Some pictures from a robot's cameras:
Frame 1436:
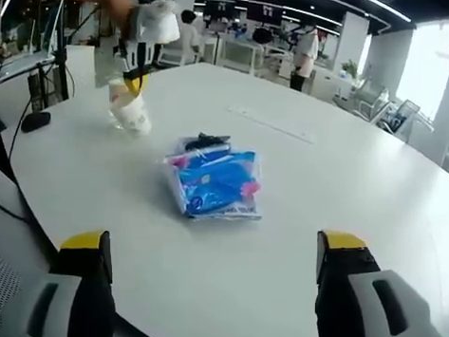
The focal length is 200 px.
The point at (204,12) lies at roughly 2850 millimetres from the camera.
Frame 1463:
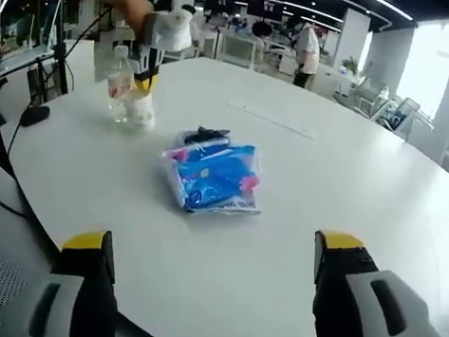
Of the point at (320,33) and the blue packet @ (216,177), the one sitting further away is the point at (320,33).
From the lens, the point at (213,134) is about 397 millimetres away.
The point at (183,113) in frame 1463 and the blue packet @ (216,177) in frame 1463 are 281 millimetres apart.
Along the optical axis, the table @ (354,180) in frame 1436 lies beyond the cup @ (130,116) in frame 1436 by 90 millimetres.
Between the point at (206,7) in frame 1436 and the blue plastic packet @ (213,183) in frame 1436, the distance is 3854 millimetres.
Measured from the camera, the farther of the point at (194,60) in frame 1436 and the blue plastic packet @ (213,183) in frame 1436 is the point at (194,60) in frame 1436.
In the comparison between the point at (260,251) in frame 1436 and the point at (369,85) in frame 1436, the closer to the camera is the point at (260,251) in frame 1436.
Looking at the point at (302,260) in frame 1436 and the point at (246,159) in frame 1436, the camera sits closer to the point at (302,260) in frame 1436.
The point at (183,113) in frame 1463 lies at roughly 507 millimetres from the camera.
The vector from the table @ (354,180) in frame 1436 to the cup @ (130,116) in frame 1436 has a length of 540 millimetres.
